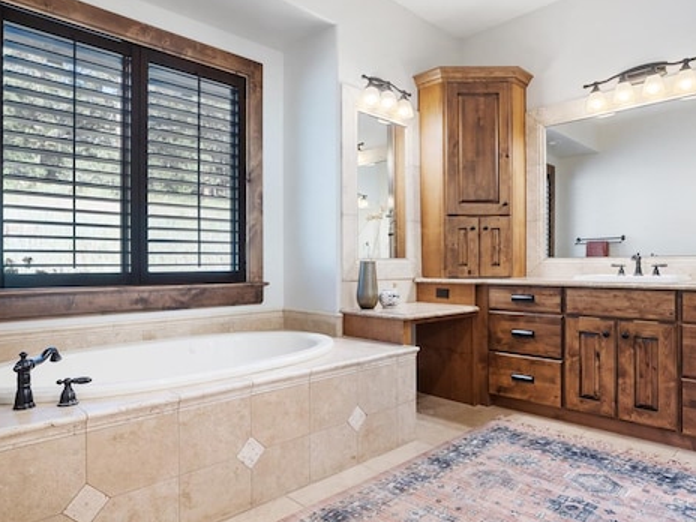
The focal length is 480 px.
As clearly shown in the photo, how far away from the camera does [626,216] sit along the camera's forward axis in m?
3.20

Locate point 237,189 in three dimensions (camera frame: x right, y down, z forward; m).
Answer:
(-0.75, -0.49, 3.30)

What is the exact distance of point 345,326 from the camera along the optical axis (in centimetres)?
312

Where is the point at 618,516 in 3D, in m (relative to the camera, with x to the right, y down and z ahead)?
(1.05, 0.99, 1.82)

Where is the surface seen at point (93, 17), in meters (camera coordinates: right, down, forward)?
(-1.38, -1.32, 2.63)

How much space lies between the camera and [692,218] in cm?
294

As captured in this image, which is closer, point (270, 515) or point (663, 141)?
point (270, 515)

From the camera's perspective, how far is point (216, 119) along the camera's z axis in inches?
126

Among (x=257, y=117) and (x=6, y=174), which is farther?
(x=257, y=117)

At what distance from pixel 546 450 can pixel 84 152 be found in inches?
115

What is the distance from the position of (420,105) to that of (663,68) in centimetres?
159

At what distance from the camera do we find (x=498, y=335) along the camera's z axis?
10.5 ft

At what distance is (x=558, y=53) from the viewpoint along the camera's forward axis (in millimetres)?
3539

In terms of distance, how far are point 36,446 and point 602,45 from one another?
389cm

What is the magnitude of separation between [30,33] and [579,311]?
11.0 ft

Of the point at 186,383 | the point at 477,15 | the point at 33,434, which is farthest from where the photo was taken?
the point at 477,15

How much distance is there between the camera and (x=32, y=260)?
8.10ft

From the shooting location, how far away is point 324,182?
3200mm

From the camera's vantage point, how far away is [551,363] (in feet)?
9.72

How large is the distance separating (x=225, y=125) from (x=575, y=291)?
2487 millimetres

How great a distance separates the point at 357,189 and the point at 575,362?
69.2 inches

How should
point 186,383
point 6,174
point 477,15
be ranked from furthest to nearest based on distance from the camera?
point 477,15 → point 6,174 → point 186,383
